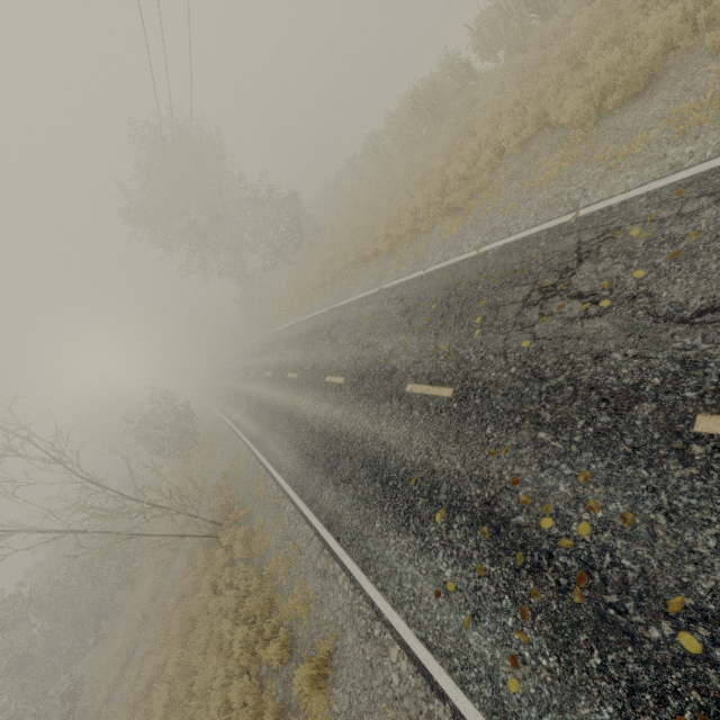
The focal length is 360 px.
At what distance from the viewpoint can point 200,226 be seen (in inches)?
1018

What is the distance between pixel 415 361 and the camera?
26.7 feet

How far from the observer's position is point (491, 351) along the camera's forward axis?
20.5 ft

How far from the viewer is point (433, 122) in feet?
55.0

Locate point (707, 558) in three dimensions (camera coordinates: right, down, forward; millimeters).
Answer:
(2853, 1632, 2959)

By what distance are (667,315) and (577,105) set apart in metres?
5.61

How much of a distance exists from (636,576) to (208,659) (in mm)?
11272

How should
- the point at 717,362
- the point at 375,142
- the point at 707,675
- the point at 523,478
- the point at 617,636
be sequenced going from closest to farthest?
1. the point at 707,675
2. the point at 617,636
3. the point at 717,362
4. the point at 523,478
5. the point at 375,142

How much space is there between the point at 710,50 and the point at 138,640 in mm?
27947

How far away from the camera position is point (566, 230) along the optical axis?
6.32 metres

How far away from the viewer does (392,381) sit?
855 cm

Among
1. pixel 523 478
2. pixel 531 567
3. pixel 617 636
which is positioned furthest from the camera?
pixel 523 478

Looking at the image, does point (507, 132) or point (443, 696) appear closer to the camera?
point (443, 696)

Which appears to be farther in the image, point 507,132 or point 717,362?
point 507,132

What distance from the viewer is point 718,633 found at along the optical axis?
8.96 ft

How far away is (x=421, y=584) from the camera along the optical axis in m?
5.23

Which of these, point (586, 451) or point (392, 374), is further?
point (392, 374)

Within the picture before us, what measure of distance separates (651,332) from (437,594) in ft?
14.1

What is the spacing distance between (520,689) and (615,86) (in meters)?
10.3

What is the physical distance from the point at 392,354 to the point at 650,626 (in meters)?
6.83

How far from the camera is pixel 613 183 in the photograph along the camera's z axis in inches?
242
